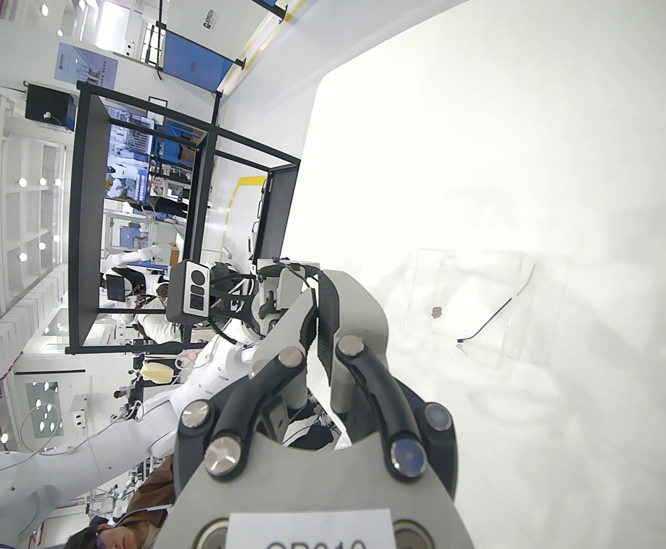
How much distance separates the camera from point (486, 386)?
0.756ft

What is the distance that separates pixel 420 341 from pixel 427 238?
0.122 metres

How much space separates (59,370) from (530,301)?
5.306 meters

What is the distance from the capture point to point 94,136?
707 millimetres

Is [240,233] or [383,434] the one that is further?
[240,233]

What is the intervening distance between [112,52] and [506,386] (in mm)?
6098

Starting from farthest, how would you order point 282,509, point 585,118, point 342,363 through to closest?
point 585,118, point 342,363, point 282,509

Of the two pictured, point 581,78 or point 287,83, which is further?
point 287,83

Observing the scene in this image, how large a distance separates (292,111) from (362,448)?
8.406ft

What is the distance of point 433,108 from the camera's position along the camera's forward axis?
30.4 cm

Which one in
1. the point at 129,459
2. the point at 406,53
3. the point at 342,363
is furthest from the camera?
the point at 129,459

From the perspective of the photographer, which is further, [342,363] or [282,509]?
[342,363]

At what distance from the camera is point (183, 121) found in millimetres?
769

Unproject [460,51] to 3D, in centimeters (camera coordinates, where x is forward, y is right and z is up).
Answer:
(27.9, 16.0, 26.3)

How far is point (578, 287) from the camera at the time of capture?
7.16 inches

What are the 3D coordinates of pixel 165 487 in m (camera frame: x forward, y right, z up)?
(0.958, -0.658, -0.888)

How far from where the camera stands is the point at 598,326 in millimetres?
170

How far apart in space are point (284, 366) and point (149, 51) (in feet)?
18.902

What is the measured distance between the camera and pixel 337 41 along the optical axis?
170.7cm

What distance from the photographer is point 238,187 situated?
3155mm

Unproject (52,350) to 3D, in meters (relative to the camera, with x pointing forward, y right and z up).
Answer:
(3.467, -4.132, -1.207)

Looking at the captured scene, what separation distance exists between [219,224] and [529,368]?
3.881 m

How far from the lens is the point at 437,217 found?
0.948ft
